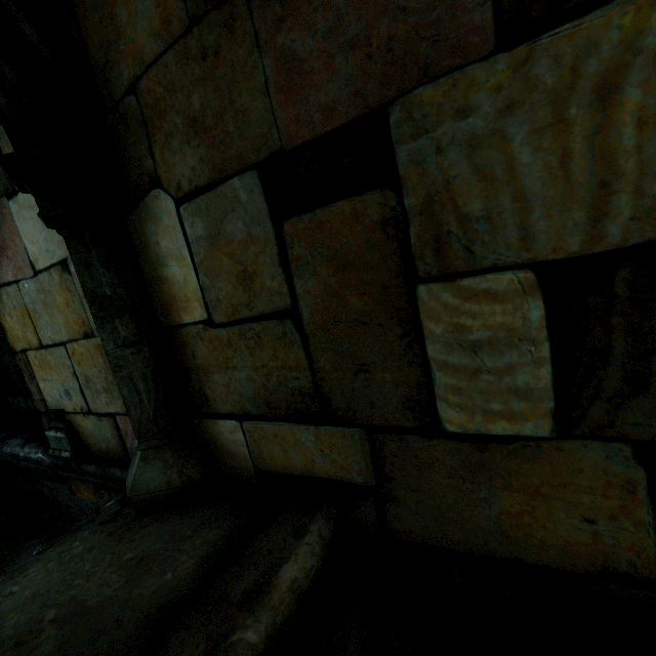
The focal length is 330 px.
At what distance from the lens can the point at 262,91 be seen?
2.66ft

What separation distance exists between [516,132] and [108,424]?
1991mm

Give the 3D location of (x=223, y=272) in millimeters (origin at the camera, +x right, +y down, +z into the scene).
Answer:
(-326, -175, 1027)

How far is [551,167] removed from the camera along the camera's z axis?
0.60 m

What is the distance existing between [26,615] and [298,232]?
49.7 inches

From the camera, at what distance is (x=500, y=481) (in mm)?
797

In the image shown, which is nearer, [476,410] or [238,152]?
[476,410]

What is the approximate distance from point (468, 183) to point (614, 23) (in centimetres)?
29

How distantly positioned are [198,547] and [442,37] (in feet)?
4.57

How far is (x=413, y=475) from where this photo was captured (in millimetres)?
906

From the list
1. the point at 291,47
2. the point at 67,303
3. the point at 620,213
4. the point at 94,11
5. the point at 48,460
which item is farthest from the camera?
the point at 48,460

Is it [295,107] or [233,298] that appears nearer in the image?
[295,107]

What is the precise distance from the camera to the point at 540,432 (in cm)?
73

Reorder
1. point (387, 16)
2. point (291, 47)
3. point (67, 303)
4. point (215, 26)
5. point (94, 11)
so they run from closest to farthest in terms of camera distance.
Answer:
point (387, 16)
point (291, 47)
point (215, 26)
point (94, 11)
point (67, 303)

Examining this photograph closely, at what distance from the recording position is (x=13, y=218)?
60.8 inches

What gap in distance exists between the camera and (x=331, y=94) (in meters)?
0.74

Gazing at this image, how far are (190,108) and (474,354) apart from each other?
100 cm

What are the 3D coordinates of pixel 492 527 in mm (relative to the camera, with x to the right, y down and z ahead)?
(421, 510, 839)

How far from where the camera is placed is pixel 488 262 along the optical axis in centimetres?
68

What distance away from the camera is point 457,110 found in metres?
0.64

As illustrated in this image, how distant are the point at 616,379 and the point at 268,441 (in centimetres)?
97

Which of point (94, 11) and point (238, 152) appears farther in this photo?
point (94, 11)

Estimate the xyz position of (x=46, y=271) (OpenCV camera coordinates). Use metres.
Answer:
(-1.31, -0.27, 1.53)
